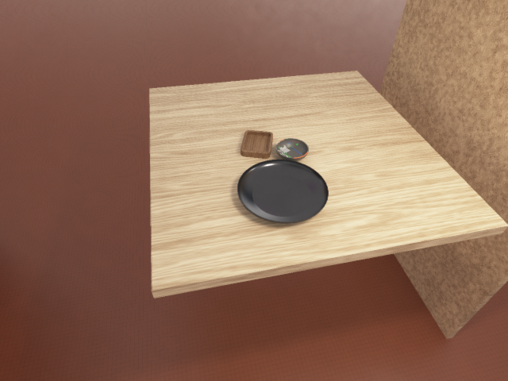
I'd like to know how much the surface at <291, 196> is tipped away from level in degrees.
0°
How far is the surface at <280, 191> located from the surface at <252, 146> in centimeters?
18 centimetres
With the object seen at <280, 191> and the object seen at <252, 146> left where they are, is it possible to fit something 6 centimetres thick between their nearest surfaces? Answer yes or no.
No
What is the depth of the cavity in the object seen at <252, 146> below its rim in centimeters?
1 centimetre
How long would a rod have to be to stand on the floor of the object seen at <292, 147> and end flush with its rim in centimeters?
2 centimetres
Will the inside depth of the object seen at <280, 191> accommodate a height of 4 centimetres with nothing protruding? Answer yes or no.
No
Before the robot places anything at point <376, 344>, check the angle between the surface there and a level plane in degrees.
0°
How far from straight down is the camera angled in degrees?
46°
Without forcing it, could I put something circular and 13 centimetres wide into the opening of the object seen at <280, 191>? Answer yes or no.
Yes
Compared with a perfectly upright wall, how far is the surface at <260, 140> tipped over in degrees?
90°
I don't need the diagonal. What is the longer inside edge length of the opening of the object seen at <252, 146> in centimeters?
8 centimetres
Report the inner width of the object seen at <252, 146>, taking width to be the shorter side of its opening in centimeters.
6 centimetres
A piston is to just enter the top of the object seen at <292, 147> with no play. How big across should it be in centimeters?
8 centimetres
